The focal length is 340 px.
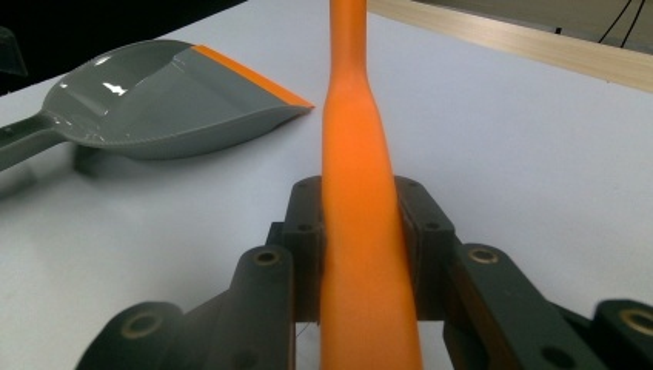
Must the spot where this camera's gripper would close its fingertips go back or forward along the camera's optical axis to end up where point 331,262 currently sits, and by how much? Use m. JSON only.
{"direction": "back", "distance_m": 0.032}

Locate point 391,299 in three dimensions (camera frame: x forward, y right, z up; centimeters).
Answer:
(7.4, 1.5, -2.5)

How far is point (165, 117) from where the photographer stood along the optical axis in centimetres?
26.1

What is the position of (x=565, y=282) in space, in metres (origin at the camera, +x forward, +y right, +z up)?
(0.140, 0.102, -0.041)

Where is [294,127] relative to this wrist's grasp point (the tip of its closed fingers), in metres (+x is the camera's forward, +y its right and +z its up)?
(0.125, -0.030, 0.049)

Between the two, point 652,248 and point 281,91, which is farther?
point 281,91

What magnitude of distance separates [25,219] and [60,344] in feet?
0.333

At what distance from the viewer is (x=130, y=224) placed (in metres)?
0.193

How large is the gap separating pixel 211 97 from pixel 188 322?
0.239m

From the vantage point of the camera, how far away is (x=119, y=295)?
162 millimetres

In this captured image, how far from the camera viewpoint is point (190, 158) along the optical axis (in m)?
0.228

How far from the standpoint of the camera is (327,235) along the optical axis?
0.085m

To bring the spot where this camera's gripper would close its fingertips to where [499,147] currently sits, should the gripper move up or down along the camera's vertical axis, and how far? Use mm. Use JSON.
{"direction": "up", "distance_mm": 31}

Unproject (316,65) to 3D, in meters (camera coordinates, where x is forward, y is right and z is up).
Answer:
(0.297, -0.008, 0.106)

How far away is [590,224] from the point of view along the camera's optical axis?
15.7 cm

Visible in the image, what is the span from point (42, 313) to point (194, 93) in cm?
18.7

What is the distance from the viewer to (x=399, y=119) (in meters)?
0.230

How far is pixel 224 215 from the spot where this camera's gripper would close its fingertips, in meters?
0.102

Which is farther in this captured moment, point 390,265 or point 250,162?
point 250,162

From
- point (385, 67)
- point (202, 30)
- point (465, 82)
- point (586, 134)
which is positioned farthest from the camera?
point (202, 30)

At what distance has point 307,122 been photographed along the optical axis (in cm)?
24.0

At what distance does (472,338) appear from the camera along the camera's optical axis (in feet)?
0.210

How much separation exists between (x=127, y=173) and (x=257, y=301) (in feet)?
0.683

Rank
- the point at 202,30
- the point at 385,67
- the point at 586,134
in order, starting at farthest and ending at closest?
the point at 202,30 > the point at 385,67 > the point at 586,134

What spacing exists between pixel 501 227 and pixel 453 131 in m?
0.075

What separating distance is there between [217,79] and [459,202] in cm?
22.4
